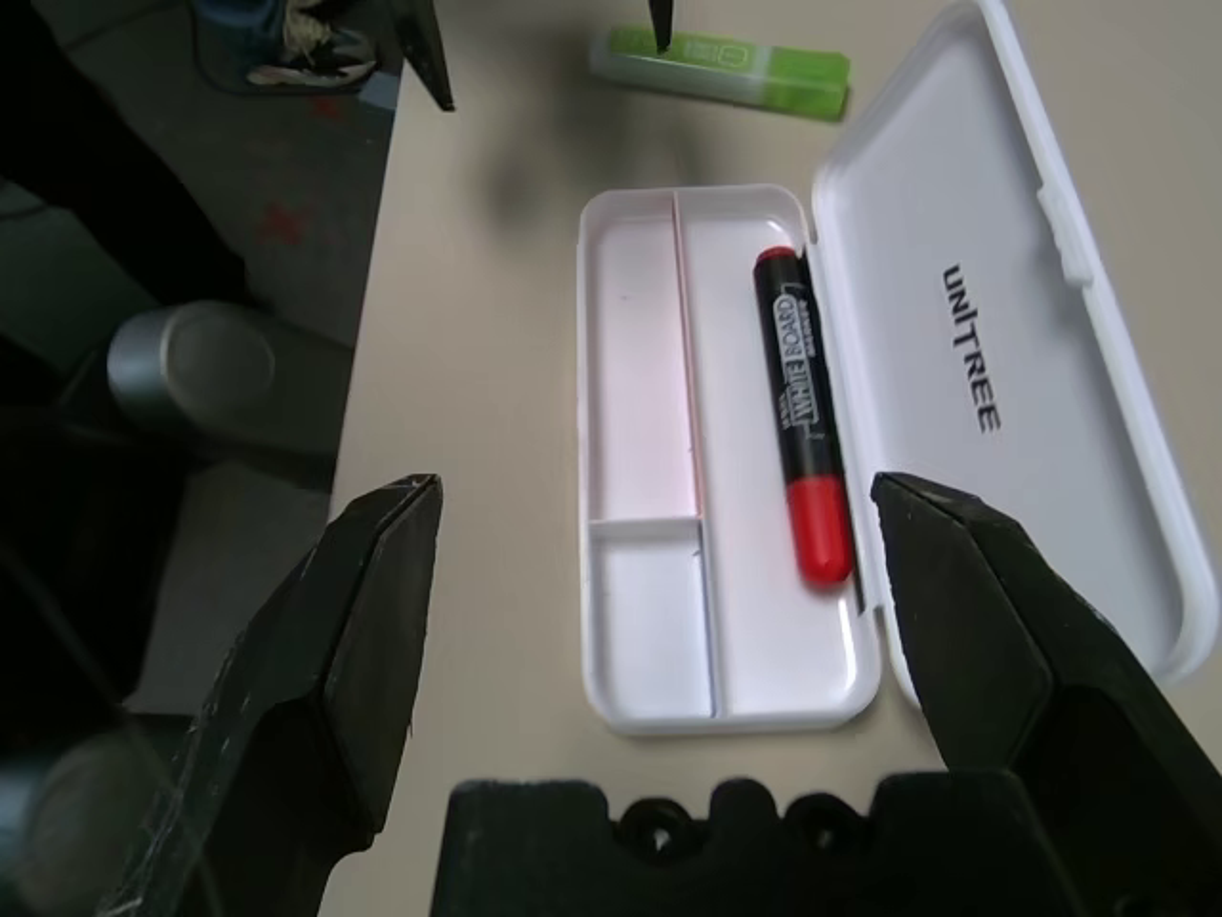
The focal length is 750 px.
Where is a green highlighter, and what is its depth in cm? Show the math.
Location: (720, 67)
Endpoints: (590, 54), (849, 89)
Size in the image = √((849 − 590)² + (89 − 54)²) = 261 px
Actual size ≈ 11.2 cm
Distance from the camera = focal length × actual size / size in the image = 750 × 11.2 / 261 = 32.2 cm
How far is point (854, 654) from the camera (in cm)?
22.7
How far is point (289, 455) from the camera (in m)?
0.46
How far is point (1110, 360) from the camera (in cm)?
16.4
